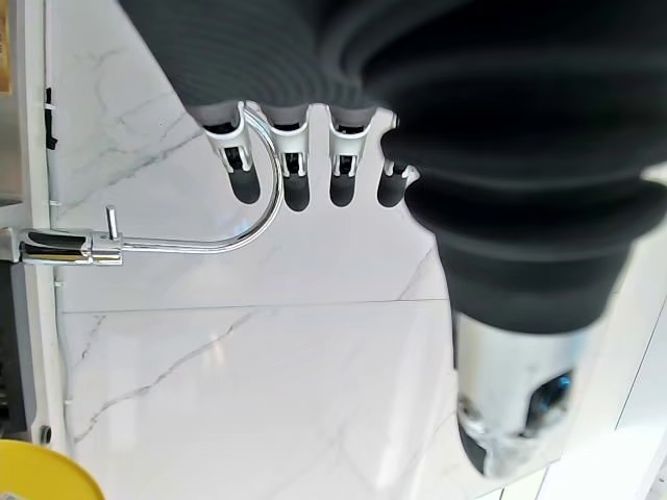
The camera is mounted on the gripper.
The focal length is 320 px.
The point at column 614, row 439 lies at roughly 140.7 centimeters from the camera.
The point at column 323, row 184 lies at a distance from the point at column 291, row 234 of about 12.0 centimeters.
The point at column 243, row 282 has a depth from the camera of 62.1 centimeters.
